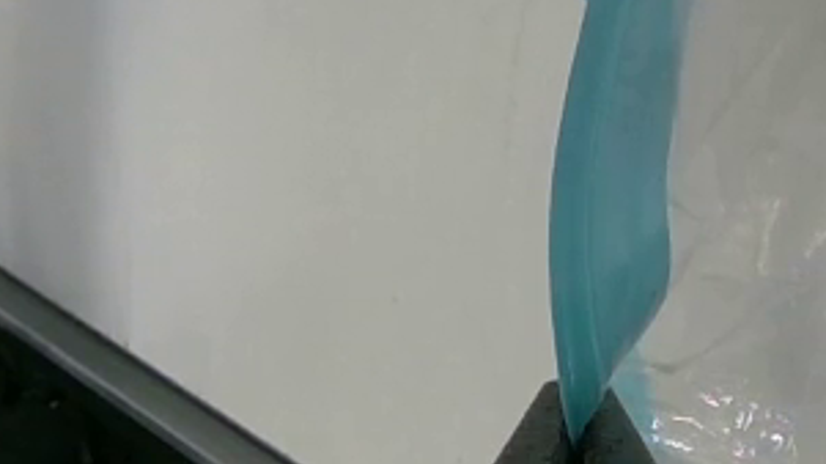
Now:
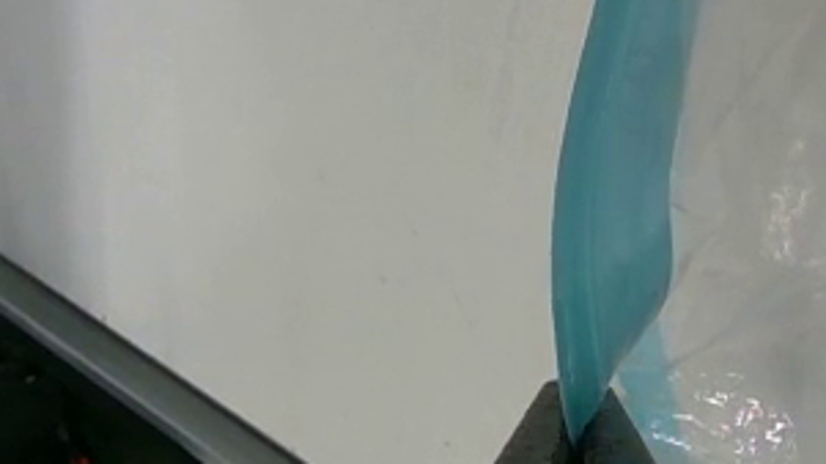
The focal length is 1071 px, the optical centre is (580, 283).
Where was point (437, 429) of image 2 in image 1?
[447, 441]
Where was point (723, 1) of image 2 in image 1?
[711, 20]
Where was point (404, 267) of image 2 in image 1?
[414, 284]
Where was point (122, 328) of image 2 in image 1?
[142, 351]
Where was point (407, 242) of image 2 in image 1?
[416, 260]
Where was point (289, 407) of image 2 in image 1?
[304, 424]
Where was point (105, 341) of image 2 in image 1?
[126, 365]
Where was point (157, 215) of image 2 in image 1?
[176, 240]
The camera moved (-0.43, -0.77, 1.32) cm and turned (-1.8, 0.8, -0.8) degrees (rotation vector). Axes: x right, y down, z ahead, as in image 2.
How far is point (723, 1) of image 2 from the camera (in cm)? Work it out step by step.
In image 1: (711, 20)
Lens distortion: small
With the camera's turn undone = (711, 20) rotated by (1.8, -0.8, 0.8) degrees = (701, -14)
Shift in x = 701 - 723 = -22 px
Pixels from centre = 701 - 580 = 121 px
Depth = (focal length · move right - pixels from centre · move ahead) / shift = (1071 · (-0.43) - 121 · 1.32) / (-22) = (-460.53 - 159.72) / (-22) = -620.25 / (-22) = 28.2 cm
